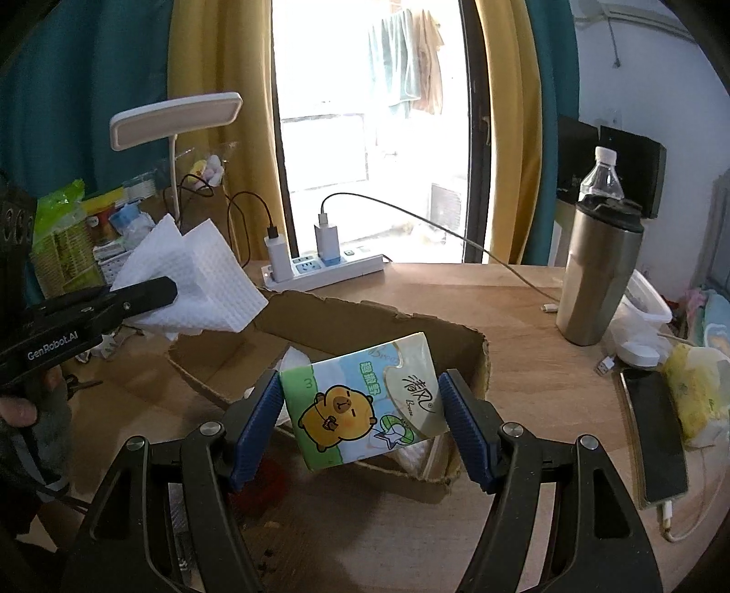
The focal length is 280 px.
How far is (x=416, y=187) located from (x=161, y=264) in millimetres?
1725

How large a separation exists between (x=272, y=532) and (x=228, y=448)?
0.471ft

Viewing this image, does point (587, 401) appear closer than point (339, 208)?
Yes

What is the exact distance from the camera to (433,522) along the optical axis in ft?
0.470

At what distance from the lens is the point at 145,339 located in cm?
33.1

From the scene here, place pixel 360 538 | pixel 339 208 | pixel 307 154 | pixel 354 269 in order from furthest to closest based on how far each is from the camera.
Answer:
pixel 339 208
pixel 307 154
pixel 354 269
pixel 360 538

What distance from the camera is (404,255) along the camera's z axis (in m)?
2.034

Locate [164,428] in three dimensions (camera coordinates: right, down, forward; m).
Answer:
(-0.199, 0.132, 0.213)

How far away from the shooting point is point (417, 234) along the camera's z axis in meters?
2.038

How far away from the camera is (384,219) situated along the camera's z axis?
2.032 m

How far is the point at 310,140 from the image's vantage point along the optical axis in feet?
5.488

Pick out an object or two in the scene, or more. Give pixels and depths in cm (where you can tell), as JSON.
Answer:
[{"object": "open cardboard box", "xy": [474, 355], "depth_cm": 21.4}, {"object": "wooden worktop", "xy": [410, 292], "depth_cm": 39.5}, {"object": "steel tumbler", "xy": [597, 278], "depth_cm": 21.4}, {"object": "power strip", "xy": [319, 269], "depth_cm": 41.5}, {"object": "phone", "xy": [657, 442]}]

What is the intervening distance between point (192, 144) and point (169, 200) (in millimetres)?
156

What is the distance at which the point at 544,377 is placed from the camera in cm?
23.5

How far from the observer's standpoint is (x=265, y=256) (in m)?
0.557

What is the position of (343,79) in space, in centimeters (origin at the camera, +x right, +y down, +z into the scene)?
(-10.6, -137.0, 136.2)

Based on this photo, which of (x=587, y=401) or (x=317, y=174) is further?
(x=317, y=174)

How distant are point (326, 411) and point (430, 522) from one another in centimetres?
13.2
